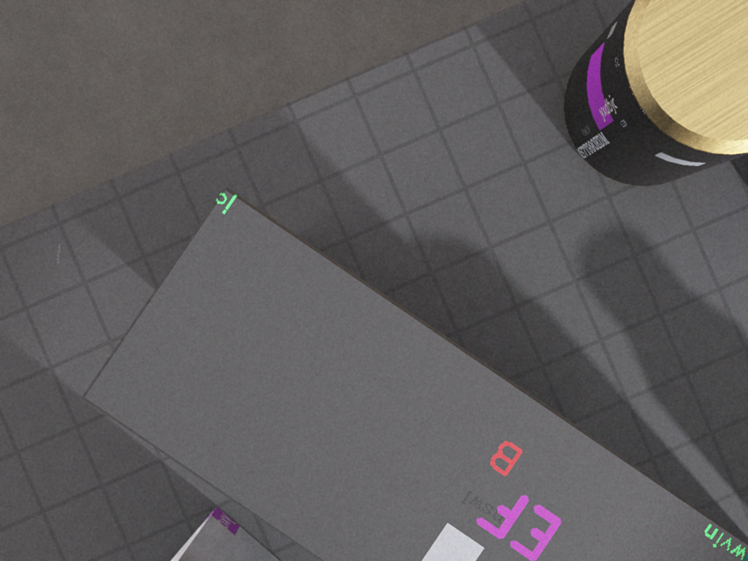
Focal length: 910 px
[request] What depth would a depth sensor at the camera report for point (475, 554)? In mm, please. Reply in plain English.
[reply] The estimated depth of point (475, 554) from the camera is 226 millimeters.
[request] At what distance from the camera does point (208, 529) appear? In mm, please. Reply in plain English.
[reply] In camera coordinates, point (208, 529) has a depth of 391 millimeters.
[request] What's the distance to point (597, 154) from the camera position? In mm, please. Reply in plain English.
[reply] The camera sees point (597, 154) at a depth of 402 millimeters.
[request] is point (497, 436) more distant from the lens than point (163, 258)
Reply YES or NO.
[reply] NO.
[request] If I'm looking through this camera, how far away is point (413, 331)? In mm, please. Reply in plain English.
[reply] The z-distance from the camera to point (413, 331) is 227 millimeters.
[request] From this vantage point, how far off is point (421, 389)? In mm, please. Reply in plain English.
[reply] The camera sees point (421, 389) at a depth of 227 millimeters.
